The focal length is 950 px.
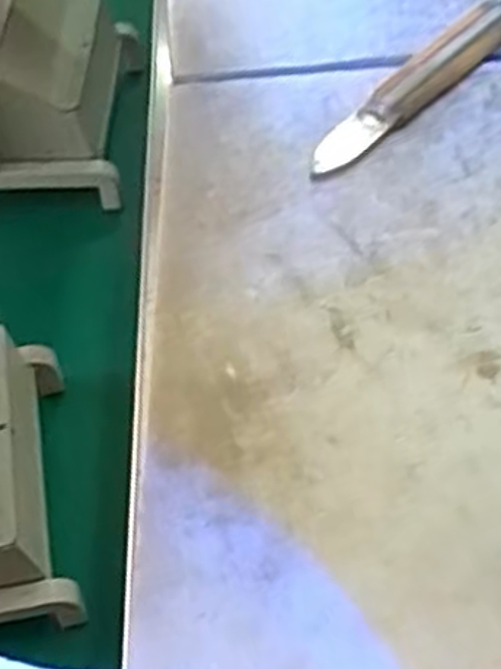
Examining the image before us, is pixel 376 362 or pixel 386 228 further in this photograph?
pixel 386 228

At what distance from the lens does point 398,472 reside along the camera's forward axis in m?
0.41

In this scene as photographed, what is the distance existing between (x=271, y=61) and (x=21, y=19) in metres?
1.13

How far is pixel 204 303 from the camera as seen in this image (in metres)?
0.47

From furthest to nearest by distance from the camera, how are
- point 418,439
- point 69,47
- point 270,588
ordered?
point 69,47
point 418,439
point 270,588

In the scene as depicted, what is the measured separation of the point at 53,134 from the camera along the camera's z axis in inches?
60.10

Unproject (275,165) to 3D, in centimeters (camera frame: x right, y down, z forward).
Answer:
(1.4, -9.0, 52.7)

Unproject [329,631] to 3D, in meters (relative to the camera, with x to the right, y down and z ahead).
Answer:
(0.031, 0.116, 0.363)

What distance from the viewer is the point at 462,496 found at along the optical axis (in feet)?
1.30

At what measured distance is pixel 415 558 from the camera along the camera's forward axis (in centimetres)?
38.0

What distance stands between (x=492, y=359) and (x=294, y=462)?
106 mm

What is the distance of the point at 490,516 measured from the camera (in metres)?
0.39

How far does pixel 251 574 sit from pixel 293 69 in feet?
1.06

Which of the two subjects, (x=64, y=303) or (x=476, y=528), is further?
(x=64, y=303)

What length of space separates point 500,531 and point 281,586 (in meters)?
0.09

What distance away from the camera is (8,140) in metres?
1.52

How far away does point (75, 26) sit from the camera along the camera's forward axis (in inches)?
63.44

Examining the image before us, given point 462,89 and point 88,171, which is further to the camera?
point 88,171

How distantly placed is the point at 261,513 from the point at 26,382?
86.9 centimetres

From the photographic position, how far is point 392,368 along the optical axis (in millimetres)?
439

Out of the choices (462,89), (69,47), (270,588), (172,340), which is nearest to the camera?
(270,588)

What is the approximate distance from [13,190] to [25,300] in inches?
8.55

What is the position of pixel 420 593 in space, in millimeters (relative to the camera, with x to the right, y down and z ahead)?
(67, 103, 370)
